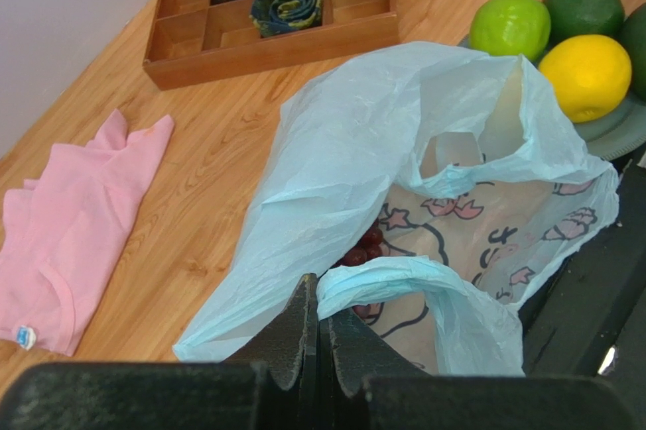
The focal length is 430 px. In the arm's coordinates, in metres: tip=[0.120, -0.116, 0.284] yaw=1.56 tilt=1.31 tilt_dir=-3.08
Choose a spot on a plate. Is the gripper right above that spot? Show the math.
Plate: pixel (617, 132)
Going straight down, the gripper lands at: (400, 374)
Error right in the picture ≈ 0.227 m
Error up in the picture ≈ 0.217 m
Picture right, in the arm's axes = (cos(yaw), sin(yaw)) = (cos(1.56), sin(1.56)) = (0.011, 1.000)
Picture up, in the arm's axes = (-sin(yaw), cos(yaw)) = (-1.000, 0.011)
Move = error right × picture right + error up × picture up = 0.227 × (0.011, 1.000) + 0.217 × (-1.000, 0.011) = (-0.215, 0.229) m
Target = tip + move = (0.120, -0.116) + (-0.215, 0.229) = (-0.095, 0.113) m
Distance to move = √((-0.215)² + 0.229²) = 0.314 m
Lined up (within 0.02 m)? 0.314 ≥ 0.02, so no
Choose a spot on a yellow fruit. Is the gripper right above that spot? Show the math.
Yellow fruit: pixel (585, 66)
Going straight down, the gripper lands at: (400, 374)
Error right in the picture ≈ 0.188 m
Error up in the picture ≈ 0.249 m
Picture right, in the arm's axes = (cos(yaw), sin(yaw)) = (cos(1.56), sin(1.56)) = (0.011, 1.000)
Picture up, in the arm's axes = (-sin(yaw), cos(yaw)) = (-1.000, 0.011)
Move = error right × picture right + error up × picture up = 0.188 × (0.011, 1.000) + 0.249 × (-1.000, 0.011) = (-0.247, 0.191) m
Target = tip + move = (0.120, -0.116) + (-0.247, 0.191) = (-0.127, 0.075) m
Distance to move = √((-0.247)² + 0.191²) = 0.312 m
Lined up (within 0.02 m)? 0.312 ≥ 0.02, so no
